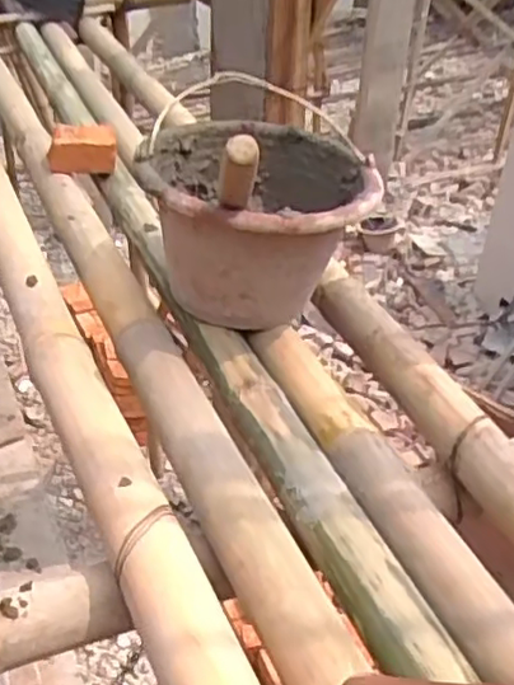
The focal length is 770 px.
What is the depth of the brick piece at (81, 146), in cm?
112.2
